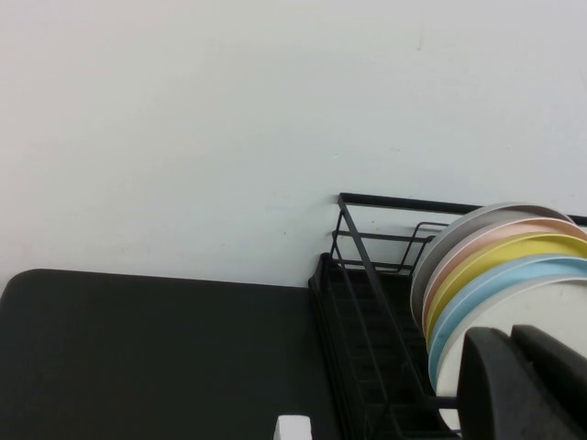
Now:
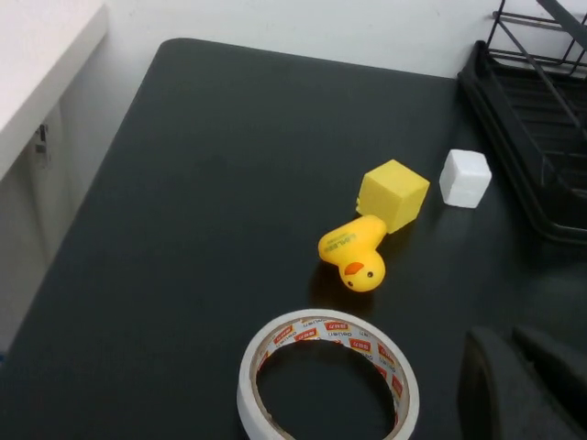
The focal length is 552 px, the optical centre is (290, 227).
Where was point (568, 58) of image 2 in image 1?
[405, 262]
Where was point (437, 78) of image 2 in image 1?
[286, 288]
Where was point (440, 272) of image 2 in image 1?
out of view
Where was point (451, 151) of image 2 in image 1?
[279, 417]
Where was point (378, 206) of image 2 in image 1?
out of view
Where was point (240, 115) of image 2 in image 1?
[81, 371]
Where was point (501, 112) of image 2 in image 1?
[338, 339]
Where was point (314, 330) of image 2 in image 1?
out of view
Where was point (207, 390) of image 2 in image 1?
out of view
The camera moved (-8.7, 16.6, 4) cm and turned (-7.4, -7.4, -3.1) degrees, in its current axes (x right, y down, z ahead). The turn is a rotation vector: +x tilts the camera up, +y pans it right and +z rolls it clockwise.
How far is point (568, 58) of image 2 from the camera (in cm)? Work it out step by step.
In image 1: (405, 262)
Lens distortion: small
With the camera's turn undone = (405, 262) rotated by (7.4, 7.4, 3.1) degrees = (482, 199)
Parallax in y = 199 - 58 = 141 px
Pixels from centre = 199 - 227 = -28 px
Depth = (focal length * move down - pixels from centre * move ahead) / parallax = (552 * 16.6 - (-28) * 4) / 141 = (9163.2 - (-112)) / 141 = 9275.2 / 141 = 65.8 cm
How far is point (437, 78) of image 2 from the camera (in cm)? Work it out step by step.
In image 1: (286, 288)
Lens distortion: small
With the camera's turn undone = (286, 288) rotated by (7.4, 7.4, 3.1) degrees = (356, 218)
Parallax in y = 218 - 78 = 140 px
Pixels from centre = 218 - 227 = -9 px
Depth = (focal length * move down - pixels from centre * move ahead) / parallax = (552 * 16.6 - (-9) * 4) / 140 = (9163.2 - (-36)) / 140 = 9199.2 / 140 = 65.7 cm
